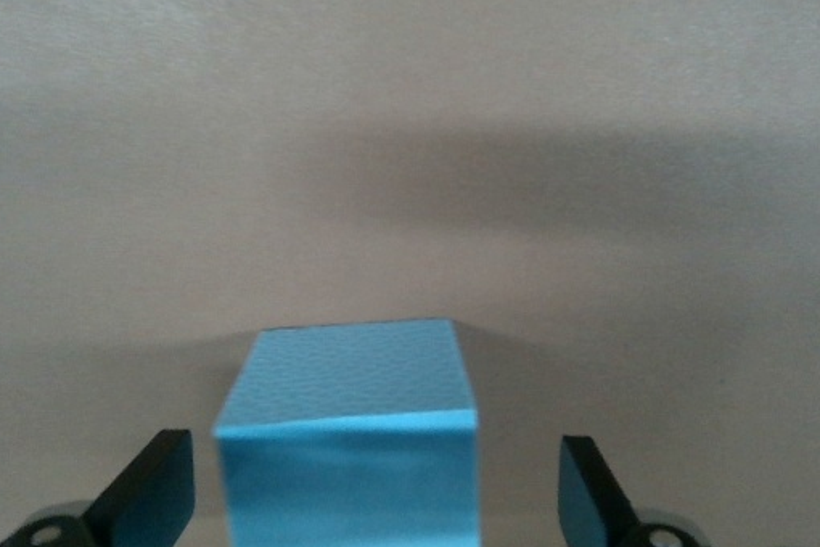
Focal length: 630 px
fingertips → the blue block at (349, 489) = 28 millimeters
